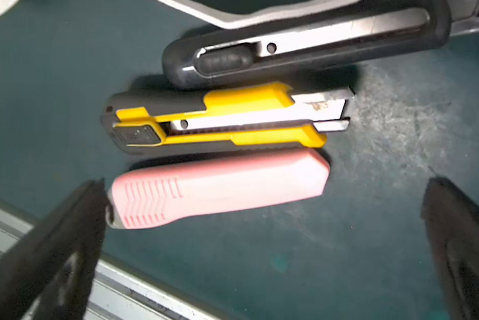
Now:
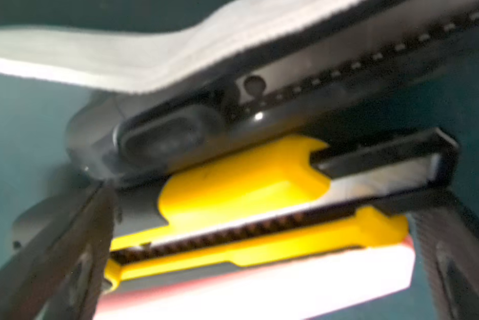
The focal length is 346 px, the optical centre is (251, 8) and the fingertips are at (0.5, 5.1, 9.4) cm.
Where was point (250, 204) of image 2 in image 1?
[252, 104]
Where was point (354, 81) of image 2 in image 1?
[316, 54]
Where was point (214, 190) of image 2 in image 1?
[235, 96]
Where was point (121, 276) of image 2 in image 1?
[166, 140]
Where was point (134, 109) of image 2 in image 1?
[213, 42]
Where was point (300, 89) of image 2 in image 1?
[292, 54]
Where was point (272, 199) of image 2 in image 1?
[262, 103]
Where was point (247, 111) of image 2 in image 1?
[264, 60]
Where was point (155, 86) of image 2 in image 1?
[232, 27]
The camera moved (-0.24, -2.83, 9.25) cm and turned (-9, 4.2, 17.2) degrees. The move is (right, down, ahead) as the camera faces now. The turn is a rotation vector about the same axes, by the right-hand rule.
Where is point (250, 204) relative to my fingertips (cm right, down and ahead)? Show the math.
Same point in image 1: (252, 104)
Lens distortion: small
With the camera's turn undone = (252, 104) rotated by (9, -4.2, -17.2) degrees = (247, 48)
Shift in y = 48 − 204 = -156 px
Pixels from centre = 48 − 8 = 40 px
Depth = (focal length × move down − pixels from centre × move ahead) / shift = (346 × (-2.83) − 40 × 9.25) / (-156) = (-979.18 − 370) / (-156) = -1349.18 / (-156) = 8.6 cm
Right of the camera ≈ 0.0 cm
Down from the camera ≈ 4.6 cm
From the fingertips = (right, down, depth) − fingertips = (0.0, 4.6, 8.6) − (0.5, 5.1, 9.4) = (-0.5, -0.5, -0.8) cm
Between the fingers? yes
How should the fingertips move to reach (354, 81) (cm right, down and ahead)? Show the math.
Same point in image 1: (316, 54)
Lens distortion: small
With the camera's turn undone = (316, 54) rotated by (9, -4.2, -17.2) degrees = (293, -17)
Shift in y = -17 − 81 = -98 px
Pixels from centre = -17 − 8 = -25 px
Depth = (focal length × move down − pixels from centre × move ahead) / shift = (346 × (-2.83) − (-25) × 9.25) / (-98) = (-979.18 − (-231.25)) / (-98) = -747.93 / (-98) = 7.6 cm
Right of the camera = (x − centre x) × depth / focal length = (354 − 251) × 7.6 / 346 = 2.3 cm
Down from the camera = (y − centre y) × depth / focal length = (81 − 8) × 7.6 / 346 = 1.6 cm
From the fingertips = (right, down, depth) − fingertips = (2.3, 1.6, 7.6) − (0.5, 5.1, 9.4) = (1.8, -3.5, -1.8) cm
Between the fingers? no
